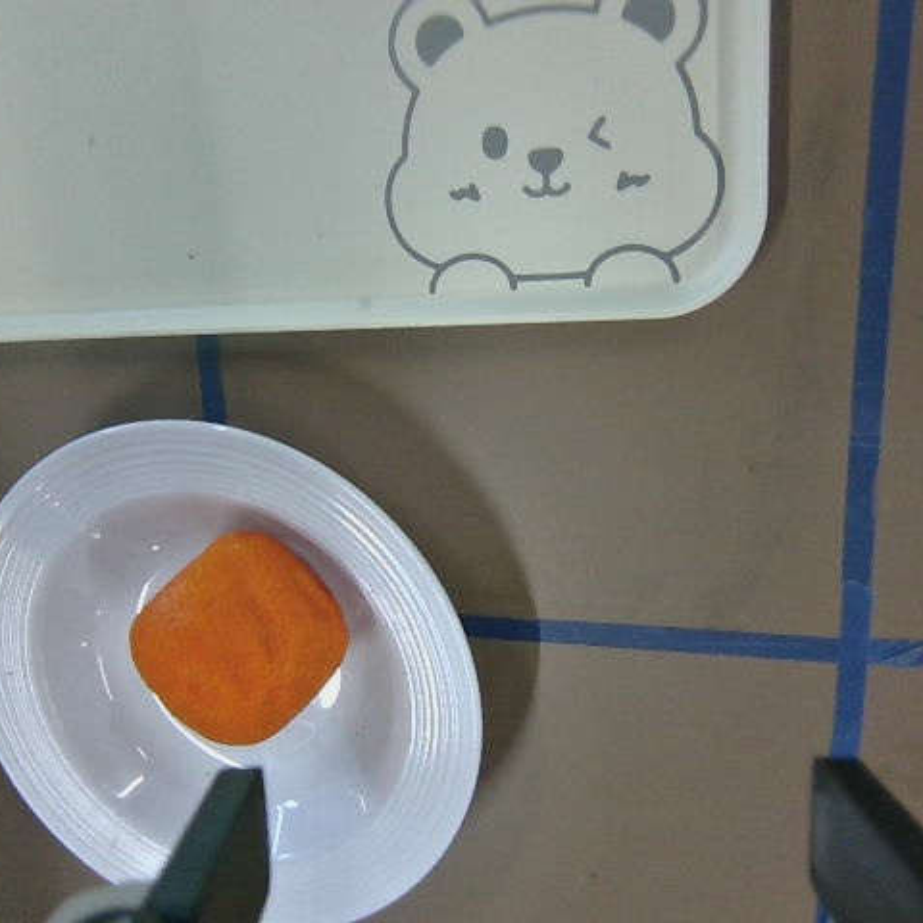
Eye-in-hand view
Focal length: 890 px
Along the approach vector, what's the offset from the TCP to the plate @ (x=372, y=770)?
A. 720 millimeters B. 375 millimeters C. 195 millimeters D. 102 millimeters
C

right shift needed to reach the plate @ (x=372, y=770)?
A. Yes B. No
B

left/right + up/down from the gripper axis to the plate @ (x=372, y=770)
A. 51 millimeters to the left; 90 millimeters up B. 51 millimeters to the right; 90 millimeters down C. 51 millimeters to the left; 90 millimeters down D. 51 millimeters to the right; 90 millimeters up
C

